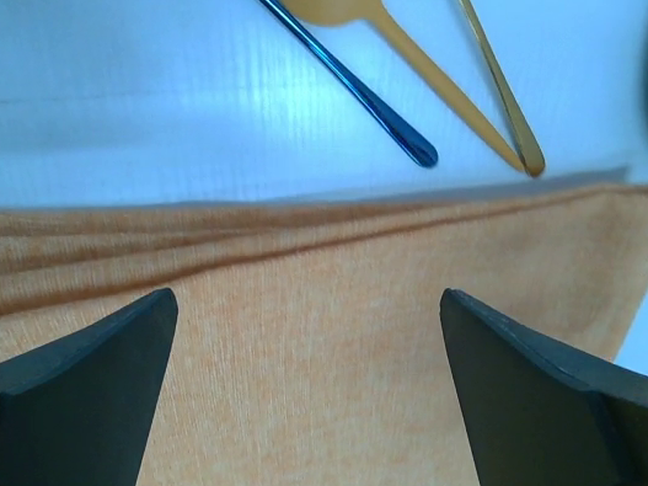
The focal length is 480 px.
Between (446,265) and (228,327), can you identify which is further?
(446,265)

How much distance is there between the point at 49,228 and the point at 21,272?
2.0cm

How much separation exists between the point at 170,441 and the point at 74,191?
0.470 ft

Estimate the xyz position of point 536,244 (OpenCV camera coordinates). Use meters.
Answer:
(0.121, 0.001, 0.277)

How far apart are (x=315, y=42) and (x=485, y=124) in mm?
102

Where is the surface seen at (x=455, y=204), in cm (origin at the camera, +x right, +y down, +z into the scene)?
(6.7, -1.9, 24.9)

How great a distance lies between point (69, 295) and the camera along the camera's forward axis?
0.189 m

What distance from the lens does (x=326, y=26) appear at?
0.195m

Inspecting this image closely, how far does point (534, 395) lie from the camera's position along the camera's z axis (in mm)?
88

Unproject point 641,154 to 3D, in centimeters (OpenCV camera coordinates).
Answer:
(19.6, -5.5, 30.0)

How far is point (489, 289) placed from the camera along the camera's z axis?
291 mm

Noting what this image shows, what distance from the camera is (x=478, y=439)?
11.7 centimetres

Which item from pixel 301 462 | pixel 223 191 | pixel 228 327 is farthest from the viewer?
pixel 301 462

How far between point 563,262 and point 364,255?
0.142 meters

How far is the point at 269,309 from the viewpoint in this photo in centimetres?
23.3

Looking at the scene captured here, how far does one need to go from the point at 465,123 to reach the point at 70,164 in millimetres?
181

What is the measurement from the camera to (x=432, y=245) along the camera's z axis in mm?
250

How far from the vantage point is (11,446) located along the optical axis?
0.222 feet

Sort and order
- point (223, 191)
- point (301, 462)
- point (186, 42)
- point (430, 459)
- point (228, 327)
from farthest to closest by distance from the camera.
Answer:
point (430, 459) → point (301, 462) → point (228, 327) → point (223, 191) → point (186, 42)

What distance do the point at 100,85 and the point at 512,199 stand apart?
0.204 meters

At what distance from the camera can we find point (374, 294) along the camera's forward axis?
25.7 centimetres

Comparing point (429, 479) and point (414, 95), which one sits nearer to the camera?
point (414, 95)

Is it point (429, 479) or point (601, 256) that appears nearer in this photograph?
point (601, 256)
